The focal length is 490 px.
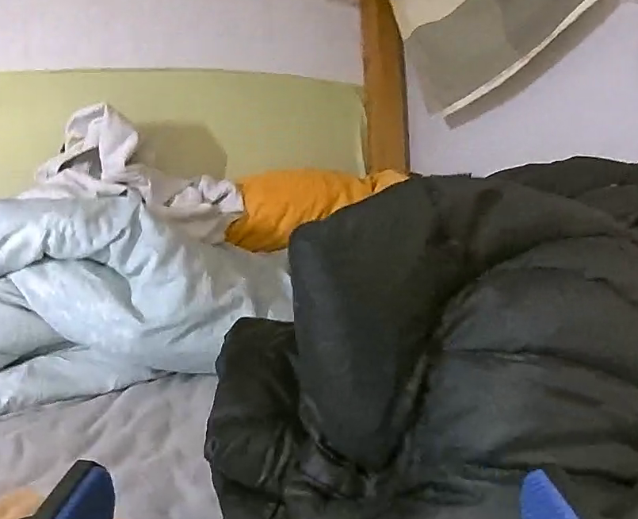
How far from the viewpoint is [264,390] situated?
0.200 metres

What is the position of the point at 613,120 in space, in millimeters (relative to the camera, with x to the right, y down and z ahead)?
(515, -262, 729)

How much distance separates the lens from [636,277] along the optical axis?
7.80 inches

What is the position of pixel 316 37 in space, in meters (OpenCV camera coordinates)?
(-0.004, -0.550, 1.122)

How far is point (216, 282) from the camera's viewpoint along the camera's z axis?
0.597m

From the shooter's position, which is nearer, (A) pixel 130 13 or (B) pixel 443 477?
(B) pixel 443 477

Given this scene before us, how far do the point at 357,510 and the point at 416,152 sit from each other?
112.5cm

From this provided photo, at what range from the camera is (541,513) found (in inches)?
3.62

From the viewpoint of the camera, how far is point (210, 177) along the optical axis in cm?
90.1

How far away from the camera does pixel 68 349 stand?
1.765ft

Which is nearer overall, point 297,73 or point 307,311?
point 307,311

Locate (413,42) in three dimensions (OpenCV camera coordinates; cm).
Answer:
(21.0, -49.3, 101.2)

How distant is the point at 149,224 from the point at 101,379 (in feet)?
0.651

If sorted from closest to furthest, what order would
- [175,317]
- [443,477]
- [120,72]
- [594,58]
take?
[443,477], [175,317], [594,58], [120,72]

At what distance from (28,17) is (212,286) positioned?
0.734 metres

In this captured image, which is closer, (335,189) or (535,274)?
(535,274)

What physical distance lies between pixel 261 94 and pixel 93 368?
73.6 centimetres

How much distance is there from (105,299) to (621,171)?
63.8 cm

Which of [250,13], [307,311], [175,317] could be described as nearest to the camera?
[307,311]

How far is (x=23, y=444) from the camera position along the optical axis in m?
0.385

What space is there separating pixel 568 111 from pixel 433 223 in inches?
31.60

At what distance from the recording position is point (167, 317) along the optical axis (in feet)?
1.792

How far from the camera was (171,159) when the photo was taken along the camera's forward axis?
3.129 feet
